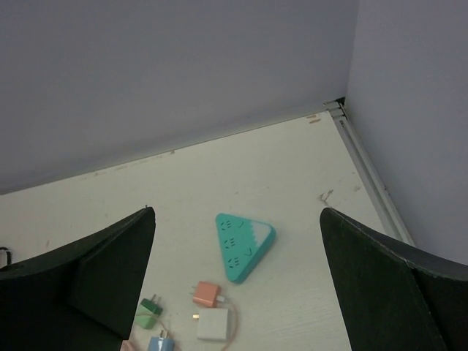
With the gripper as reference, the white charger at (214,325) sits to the left.
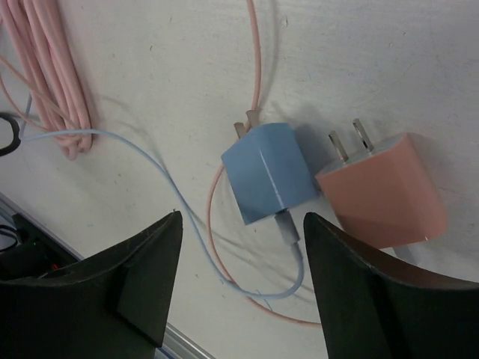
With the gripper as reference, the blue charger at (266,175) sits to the right.
